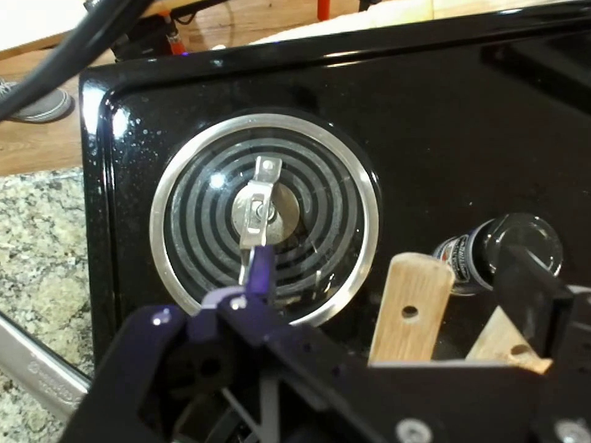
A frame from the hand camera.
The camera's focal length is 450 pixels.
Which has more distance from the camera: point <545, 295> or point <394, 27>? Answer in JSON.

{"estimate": "point <394, 27>"}

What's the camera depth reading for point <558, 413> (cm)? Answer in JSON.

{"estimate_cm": 7.2}

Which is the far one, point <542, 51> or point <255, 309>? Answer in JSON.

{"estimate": "point <542, 51>"}

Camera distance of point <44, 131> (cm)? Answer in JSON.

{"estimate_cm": 128.2}

